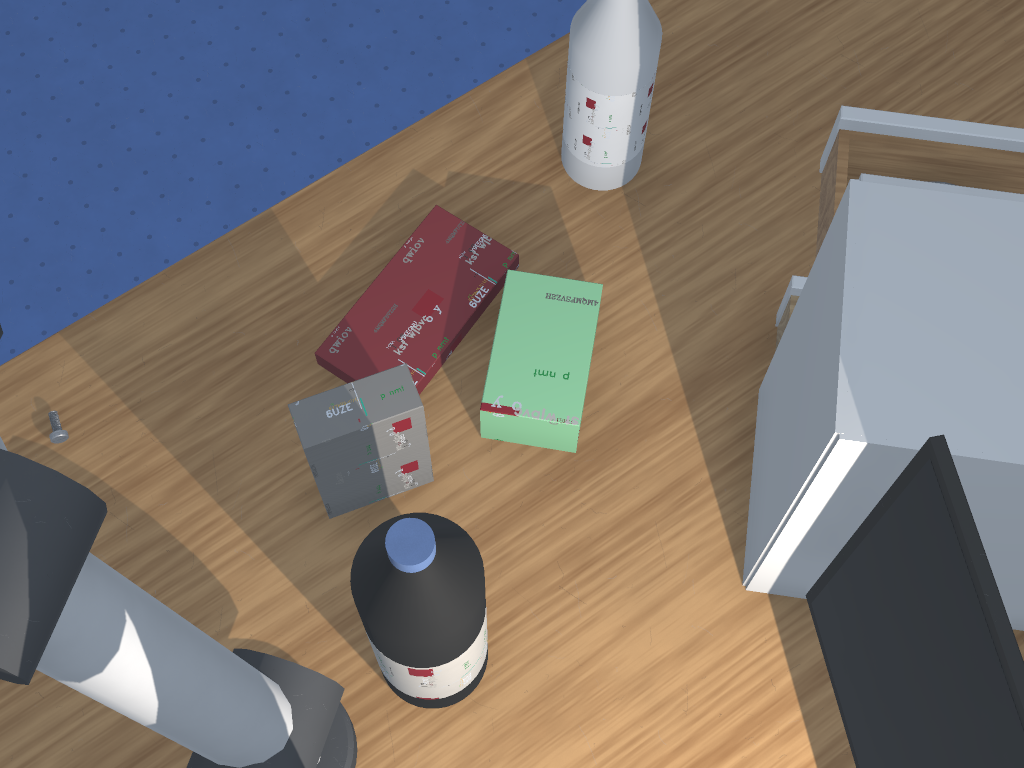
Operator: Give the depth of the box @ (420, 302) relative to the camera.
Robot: 1214 mm
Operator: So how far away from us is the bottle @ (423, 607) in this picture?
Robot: 865 mm
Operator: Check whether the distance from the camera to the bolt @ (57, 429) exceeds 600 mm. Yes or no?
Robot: Yes
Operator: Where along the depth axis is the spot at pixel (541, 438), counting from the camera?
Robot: 1167 mm
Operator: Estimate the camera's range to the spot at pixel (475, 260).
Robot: 1231 mm
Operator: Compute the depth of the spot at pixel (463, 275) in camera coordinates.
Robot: 1225 mm
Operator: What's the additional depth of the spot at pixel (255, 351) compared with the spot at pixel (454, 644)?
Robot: 302 mm
